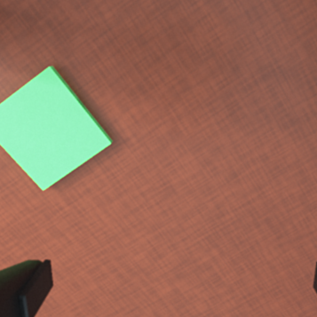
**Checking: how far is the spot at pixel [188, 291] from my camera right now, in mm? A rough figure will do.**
About 386 millimetres

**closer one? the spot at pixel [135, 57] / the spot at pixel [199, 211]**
The spot at pixel [135, 57]

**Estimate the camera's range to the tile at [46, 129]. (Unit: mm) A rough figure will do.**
About 325 millimetres

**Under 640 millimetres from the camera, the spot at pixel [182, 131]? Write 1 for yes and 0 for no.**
1

